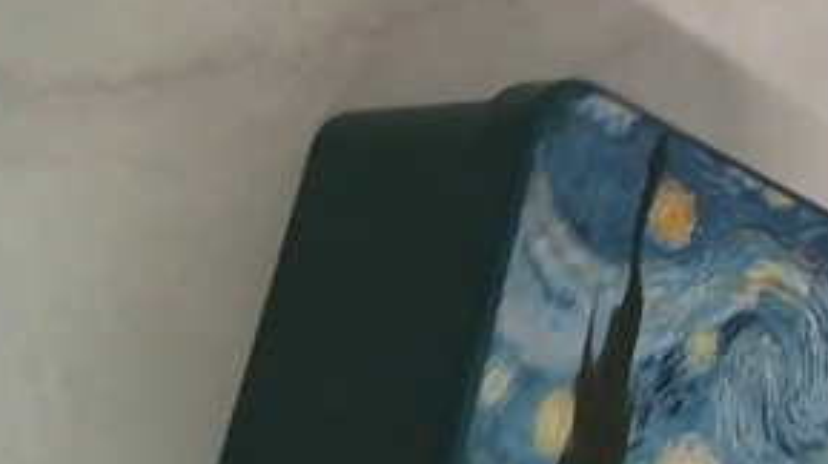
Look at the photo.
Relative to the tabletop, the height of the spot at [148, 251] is zero millimetres.
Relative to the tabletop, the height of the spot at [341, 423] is forty-one millimetres.
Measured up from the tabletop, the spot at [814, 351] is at seventy-six millimetres.
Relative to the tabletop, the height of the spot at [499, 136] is sixty-eight millimetres.
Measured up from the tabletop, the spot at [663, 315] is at seventy-six millimetres.
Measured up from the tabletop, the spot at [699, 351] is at seventy-six millimetres.
